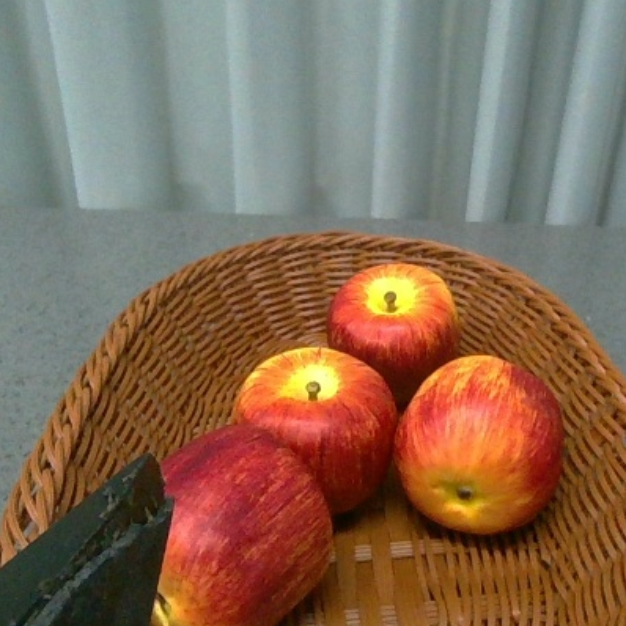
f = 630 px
[request] How far is the brown wicker basket @ (581, 604) from the fingertips, broken down into sideways, up-down and forward-back? A rough figure will do.
[reply] Your fingertips get to the brown wicker basket @ (581, 604) if you move the hand 7 cm right, 13 cm down and 7 cm forward.
[request] The red apple @ (315, 397) closer than 30 cm to the fingertips?
[reply] yes
